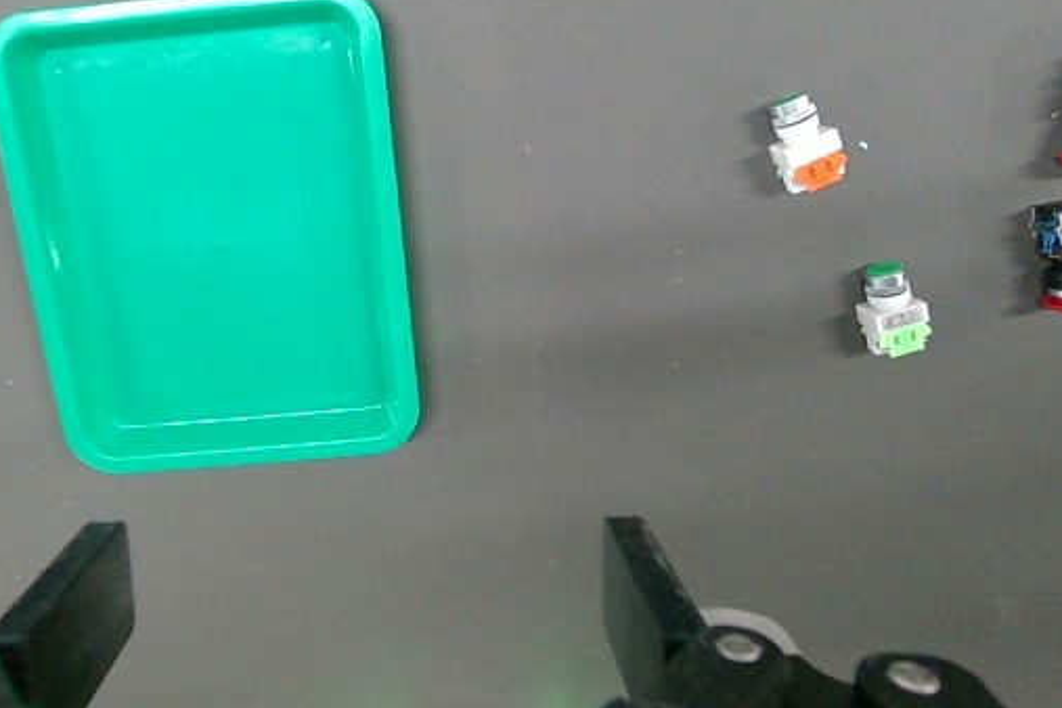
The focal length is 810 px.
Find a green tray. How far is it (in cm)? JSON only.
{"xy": [197, 162], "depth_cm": 57.1}
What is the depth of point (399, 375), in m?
0.58
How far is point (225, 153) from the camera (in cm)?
56.9
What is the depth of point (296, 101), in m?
0.56
